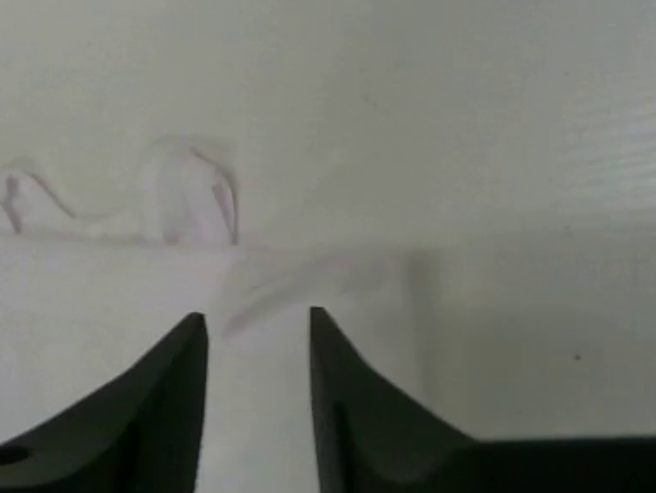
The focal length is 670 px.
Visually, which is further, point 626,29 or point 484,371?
point 484,371

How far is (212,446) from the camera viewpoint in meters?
0.27

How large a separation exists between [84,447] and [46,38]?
0.29 metres

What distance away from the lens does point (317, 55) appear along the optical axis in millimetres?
244

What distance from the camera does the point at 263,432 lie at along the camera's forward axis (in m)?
0.26

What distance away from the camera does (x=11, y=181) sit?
1.084 ft

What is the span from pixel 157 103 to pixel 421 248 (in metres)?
0.13

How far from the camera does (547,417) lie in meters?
0.21

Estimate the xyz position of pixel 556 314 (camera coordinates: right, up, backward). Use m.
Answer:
(0.069, -0.020, -0.208)

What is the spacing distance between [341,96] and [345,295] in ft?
0.23

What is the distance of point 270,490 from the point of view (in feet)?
0.85

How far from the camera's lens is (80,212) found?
30.7cm

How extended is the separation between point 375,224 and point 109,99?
0.466 ft

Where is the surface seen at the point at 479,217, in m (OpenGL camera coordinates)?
(0.048, 0.009, -0.218)

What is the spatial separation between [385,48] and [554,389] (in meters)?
0.12

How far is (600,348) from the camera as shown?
202mm

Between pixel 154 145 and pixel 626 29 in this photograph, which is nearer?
pixel 626 29

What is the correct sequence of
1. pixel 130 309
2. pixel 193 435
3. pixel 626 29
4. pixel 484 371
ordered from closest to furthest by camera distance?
pixel 193 435 → pixel 626 29 → pixel 484 371 → pixel 130 309

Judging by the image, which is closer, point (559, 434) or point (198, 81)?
point (559, 434)

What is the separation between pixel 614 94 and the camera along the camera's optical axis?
198 mm

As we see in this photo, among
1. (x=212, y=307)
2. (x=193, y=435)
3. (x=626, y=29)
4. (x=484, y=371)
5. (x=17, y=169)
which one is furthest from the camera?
(x=17, y=169)

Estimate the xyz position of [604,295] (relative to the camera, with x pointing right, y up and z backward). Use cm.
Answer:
(8.0, -1.4, -20.1)

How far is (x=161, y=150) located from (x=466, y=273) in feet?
0.46
